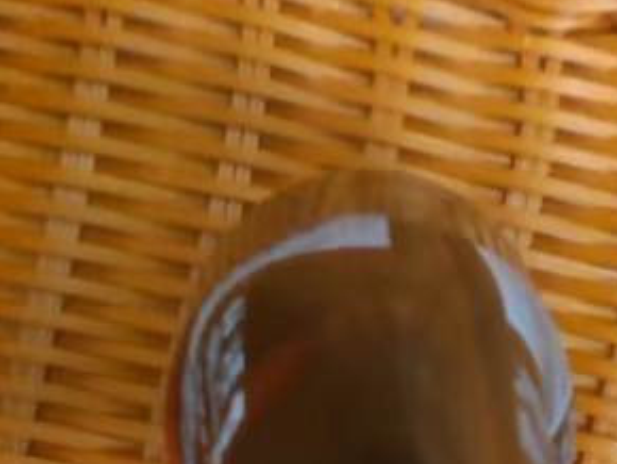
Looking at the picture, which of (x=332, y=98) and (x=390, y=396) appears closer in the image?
(x=390, y=396)

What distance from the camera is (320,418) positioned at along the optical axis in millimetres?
94

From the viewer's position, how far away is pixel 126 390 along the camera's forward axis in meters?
0.202

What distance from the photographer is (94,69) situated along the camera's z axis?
0.207 metres

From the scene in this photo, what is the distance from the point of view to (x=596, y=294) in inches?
7.78

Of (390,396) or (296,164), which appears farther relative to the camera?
(296,164)

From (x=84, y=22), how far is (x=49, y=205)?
3.0 cm

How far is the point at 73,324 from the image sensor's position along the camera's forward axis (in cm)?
20.4

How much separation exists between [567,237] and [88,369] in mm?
77

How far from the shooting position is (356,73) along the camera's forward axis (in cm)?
20.5

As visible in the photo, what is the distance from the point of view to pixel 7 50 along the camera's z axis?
0.209 meters

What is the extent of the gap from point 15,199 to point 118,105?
0.022 metres

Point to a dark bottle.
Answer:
(371,401)

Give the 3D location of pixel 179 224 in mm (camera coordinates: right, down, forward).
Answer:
(-20, -1, 203)

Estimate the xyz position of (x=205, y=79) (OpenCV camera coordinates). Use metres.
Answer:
(-0.016, -0.024, 0.205)

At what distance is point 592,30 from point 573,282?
0.130 ft

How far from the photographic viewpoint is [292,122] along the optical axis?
8.04 inches
